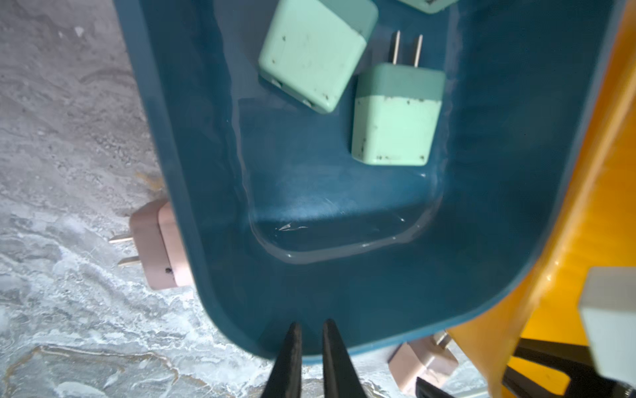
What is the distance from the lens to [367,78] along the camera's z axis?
115 millimetres

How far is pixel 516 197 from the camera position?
0.12m

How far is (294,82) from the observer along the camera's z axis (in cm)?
9.8

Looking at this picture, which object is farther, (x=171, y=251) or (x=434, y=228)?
(x=434, y=228)

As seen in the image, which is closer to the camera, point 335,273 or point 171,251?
point 171,251

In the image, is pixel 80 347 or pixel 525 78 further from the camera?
pixel 80 347

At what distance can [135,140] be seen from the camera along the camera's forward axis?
0.12m

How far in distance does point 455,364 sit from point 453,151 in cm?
16.7

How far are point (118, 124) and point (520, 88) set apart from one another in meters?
0.20

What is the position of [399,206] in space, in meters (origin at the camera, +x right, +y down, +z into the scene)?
(0.061, 0.002, 0.156)

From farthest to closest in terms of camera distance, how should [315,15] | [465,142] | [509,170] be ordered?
[465,142], [509,170], [315,15]

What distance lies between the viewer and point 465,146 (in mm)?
140

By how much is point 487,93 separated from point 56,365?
30.4cm

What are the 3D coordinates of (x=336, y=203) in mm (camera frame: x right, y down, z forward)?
(15, 1, 144)

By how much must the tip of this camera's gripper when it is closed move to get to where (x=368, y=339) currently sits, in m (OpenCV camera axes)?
(0.027, 0.011, 0.012)

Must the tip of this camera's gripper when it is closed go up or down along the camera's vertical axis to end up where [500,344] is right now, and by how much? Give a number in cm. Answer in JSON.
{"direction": "down", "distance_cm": 2.9}

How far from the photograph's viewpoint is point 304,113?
122mm

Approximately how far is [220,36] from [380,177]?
0.371 feet

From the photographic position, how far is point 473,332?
5.92 inches

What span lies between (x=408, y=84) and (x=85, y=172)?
0.17 meters

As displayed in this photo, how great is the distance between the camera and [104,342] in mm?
144

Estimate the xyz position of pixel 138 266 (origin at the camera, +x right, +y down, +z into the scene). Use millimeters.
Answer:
(-106, 36, 135)

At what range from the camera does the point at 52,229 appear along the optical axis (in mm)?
119

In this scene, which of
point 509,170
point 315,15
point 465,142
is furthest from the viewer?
point 465,142

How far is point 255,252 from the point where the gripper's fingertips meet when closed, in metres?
0.06

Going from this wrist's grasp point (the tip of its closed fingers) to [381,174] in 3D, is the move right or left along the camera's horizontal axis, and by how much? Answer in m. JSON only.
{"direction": "right", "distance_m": 0.044}

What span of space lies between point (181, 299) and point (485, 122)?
213mm
